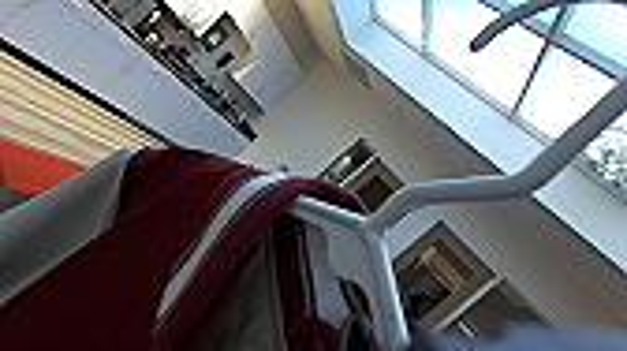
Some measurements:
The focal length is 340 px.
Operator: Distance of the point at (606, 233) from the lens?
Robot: ~3.28 m
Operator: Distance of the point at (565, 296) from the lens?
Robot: ~3.75 m
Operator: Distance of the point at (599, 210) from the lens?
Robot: ~3.36 m
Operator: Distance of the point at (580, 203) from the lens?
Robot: ~3.42 m
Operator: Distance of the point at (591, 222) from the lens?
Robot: ~3.34 m
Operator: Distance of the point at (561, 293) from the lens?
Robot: ~3.77 m
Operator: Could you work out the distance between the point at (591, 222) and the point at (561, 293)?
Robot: ~0.96 m
